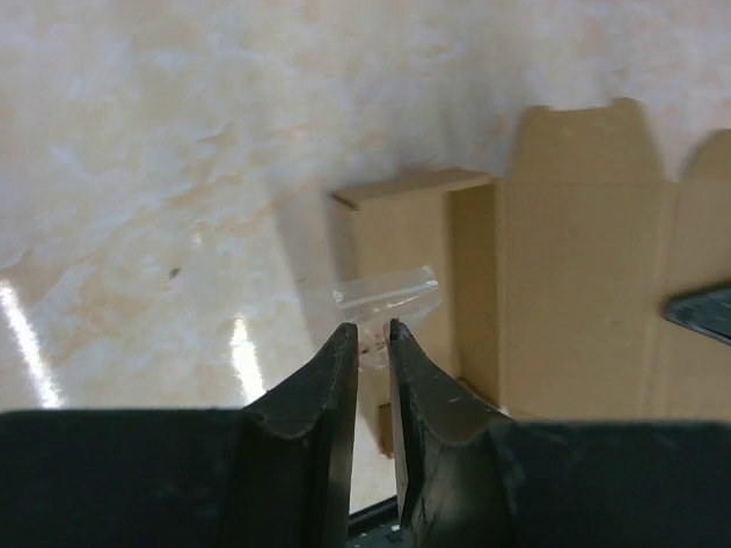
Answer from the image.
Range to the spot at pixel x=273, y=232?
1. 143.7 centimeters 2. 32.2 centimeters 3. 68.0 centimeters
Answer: 2
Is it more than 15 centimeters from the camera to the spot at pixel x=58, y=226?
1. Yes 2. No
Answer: 1
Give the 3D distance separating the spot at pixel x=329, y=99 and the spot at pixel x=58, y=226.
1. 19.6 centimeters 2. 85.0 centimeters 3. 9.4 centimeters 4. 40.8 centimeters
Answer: 1
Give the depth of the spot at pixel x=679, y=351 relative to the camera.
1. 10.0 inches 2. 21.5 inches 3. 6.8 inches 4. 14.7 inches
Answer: 1
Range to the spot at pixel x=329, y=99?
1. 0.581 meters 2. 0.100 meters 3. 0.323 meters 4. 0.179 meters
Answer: 3
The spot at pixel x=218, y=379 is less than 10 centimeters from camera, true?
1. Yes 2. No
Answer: 2
